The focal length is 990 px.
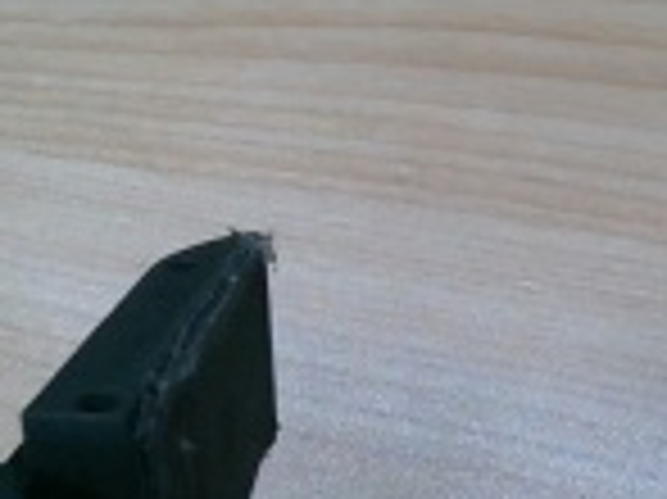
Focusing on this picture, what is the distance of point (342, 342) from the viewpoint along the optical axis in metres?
0.14

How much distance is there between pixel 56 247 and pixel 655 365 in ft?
0.29

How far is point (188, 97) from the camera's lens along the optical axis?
168 millimetres

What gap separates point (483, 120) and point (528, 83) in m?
0.01

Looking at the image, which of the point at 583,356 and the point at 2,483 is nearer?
the point at 2,483

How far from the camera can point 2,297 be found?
0.15 meters

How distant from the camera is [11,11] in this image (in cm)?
18.5

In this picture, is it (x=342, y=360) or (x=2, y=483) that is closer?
(x=2, y=483)

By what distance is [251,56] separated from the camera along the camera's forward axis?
172 mm

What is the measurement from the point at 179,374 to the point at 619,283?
80mm

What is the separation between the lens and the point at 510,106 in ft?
0.52

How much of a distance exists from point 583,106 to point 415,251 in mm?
40

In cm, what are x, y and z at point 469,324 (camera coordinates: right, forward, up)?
(1.9, 13.6, -1.0)

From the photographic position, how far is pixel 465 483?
122 mm

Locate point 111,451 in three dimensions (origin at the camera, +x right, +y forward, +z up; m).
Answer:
(-0.015, 0.069, -0.014)

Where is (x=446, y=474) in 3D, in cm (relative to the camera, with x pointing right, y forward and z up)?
(1.5, 12.4, -2.8)

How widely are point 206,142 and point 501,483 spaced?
0.07 metres

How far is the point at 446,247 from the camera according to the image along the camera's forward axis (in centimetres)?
14.4

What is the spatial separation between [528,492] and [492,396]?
0.01m

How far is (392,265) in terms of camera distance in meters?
0.14
